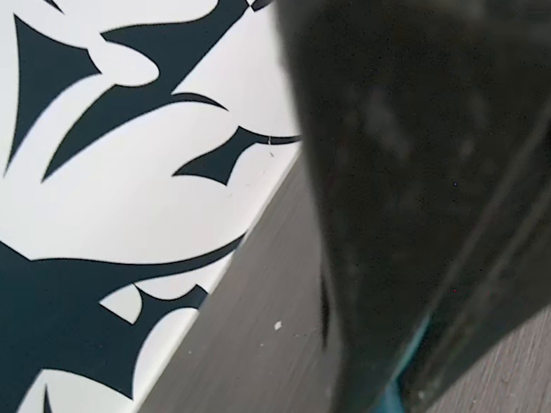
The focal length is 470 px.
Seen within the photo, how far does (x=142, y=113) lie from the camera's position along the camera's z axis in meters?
0.505

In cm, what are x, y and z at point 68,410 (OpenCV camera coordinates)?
(-17.7, 17.3, 45.3)

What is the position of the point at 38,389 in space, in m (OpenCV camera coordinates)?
(-0.193, 0.149, 0.440)

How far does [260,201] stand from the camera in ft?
1.943

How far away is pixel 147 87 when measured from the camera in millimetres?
509

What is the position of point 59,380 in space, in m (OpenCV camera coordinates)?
(-0.181, 0.146, 0.451)

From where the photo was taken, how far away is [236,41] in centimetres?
57.3

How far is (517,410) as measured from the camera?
239 mm

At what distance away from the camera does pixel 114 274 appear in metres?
0.483

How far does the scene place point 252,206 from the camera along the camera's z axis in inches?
23.04

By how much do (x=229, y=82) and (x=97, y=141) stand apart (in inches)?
6.26

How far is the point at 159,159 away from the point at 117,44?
0.328ft

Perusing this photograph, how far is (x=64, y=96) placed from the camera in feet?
1.519

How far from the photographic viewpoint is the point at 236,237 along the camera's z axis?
22.42 inches
